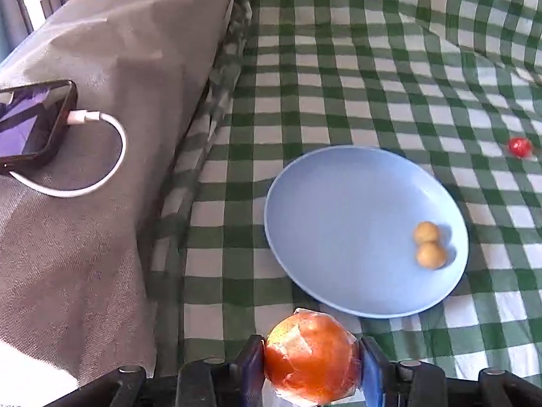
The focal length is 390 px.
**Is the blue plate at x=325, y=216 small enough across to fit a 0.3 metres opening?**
Yep.

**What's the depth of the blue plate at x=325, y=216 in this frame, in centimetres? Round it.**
The camera sees the blue plate at x=325, y=216 at a depth of 37 centimetres.

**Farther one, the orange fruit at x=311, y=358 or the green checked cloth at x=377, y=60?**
Between the orange fruit at x=311, y=358 and the green checked cloth at x=377, y=60, the object deeper in the scene is the green checked cloth.

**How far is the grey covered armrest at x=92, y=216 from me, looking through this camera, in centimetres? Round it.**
In this image, the depth of the grey covered armrest at x=92, y=216 is roughly 21 centimetres.

